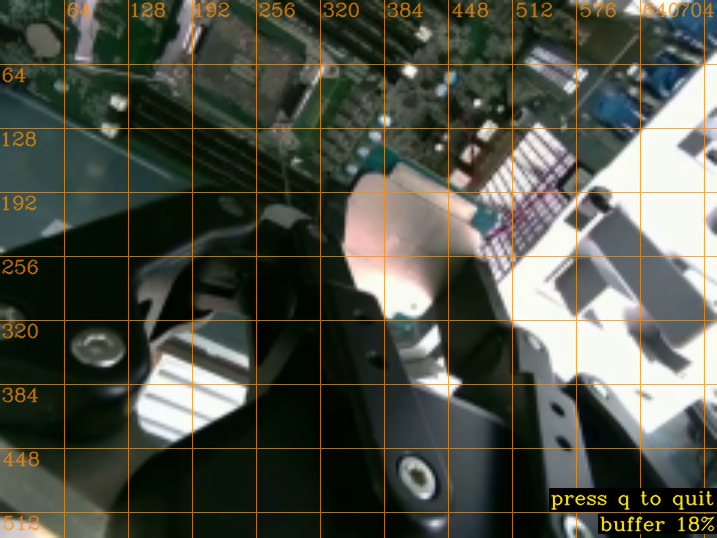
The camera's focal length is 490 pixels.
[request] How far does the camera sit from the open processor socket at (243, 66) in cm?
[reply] 30.7 cm
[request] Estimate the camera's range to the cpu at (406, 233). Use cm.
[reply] 14.4 cm
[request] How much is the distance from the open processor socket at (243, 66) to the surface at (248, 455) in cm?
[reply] 29.4 cm
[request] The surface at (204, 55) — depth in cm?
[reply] 30.3 cm
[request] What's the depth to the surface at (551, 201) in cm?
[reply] 21.8 cm
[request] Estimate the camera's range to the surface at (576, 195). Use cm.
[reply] 19.3 cm
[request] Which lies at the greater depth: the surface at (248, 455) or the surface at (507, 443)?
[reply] The surface at (507, 443)
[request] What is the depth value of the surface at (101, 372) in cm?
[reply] 6.1 cm
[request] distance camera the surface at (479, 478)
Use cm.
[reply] 7.5 cm
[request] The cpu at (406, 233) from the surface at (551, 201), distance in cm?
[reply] 10.6 cm
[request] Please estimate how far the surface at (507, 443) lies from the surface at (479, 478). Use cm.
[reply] 1.3 cm
